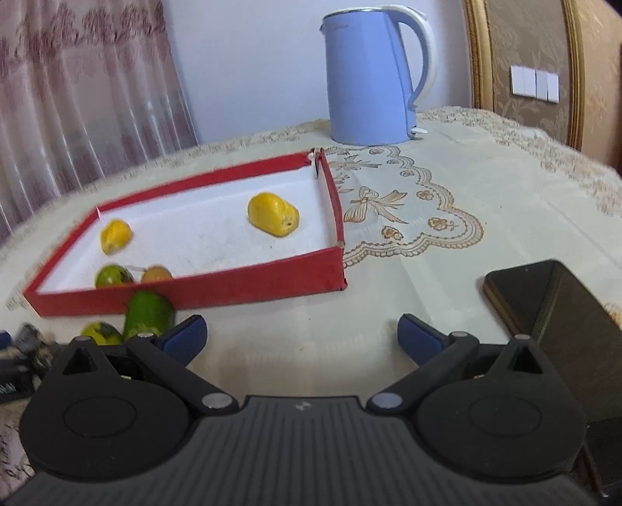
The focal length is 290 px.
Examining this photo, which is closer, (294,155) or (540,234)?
(540,234)

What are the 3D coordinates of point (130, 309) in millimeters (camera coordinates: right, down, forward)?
(-113, 41, 163)

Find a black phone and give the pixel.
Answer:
(551, 308)

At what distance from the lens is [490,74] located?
0.611 metres

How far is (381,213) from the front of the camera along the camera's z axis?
0.846 ft

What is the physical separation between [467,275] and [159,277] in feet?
0.718

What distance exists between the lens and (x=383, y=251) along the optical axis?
0.701 feet

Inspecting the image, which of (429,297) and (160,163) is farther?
(160,163)

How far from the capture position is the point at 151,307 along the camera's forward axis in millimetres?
164

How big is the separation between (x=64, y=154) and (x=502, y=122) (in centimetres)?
140.0

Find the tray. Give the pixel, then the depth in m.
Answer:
(194, 290), 0.178 m

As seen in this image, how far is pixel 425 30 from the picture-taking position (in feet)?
0.993

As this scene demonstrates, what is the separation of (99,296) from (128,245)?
0.395 feet

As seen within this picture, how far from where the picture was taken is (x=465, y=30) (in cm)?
58.2

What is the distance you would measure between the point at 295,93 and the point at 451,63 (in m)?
0.627

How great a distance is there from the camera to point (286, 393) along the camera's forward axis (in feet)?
0.437

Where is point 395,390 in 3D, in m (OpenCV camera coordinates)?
(0.022, 0.034, 0.060)

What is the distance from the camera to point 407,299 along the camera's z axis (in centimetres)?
17.1

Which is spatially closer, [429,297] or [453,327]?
[453,327]
